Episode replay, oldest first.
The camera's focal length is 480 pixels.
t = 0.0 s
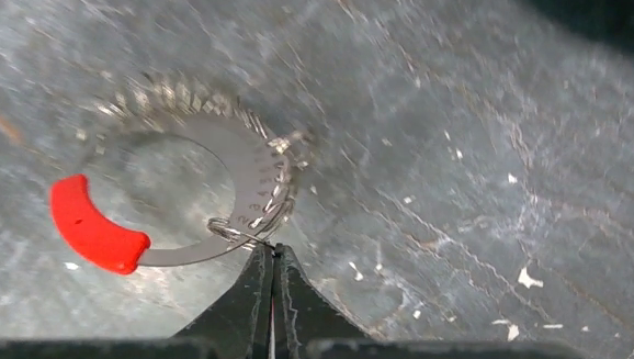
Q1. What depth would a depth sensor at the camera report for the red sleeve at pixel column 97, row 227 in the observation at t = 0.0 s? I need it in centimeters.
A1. It's about 17.0 cm away.

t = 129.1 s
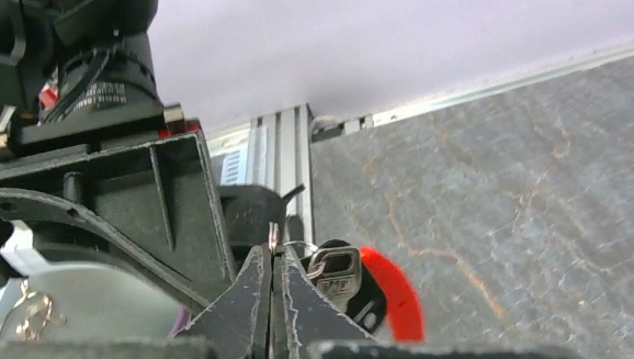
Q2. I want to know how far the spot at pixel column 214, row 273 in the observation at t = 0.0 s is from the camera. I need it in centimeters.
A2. It's roughly 23.4 cm from the lens.

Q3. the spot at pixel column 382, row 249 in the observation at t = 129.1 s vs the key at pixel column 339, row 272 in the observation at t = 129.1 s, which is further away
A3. the spot at pixel column 382, row 249 in the observation at t = 129.1 s

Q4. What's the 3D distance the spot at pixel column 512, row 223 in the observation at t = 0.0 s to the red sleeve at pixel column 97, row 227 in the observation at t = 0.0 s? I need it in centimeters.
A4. 18.0 cm or so.

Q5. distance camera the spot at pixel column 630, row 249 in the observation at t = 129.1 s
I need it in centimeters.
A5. Estimated at 43.0 cm.

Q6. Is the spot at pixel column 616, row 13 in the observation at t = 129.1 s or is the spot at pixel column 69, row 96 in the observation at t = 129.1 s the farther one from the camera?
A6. The spot at pixel column 616, row 13 in the observation at t = 129.1 s is farther.

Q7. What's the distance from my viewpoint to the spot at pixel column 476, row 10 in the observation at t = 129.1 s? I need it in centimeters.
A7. 61.5 cm.

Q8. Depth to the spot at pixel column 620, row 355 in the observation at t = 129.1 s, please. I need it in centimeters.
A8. 37.7 cm, roughly.

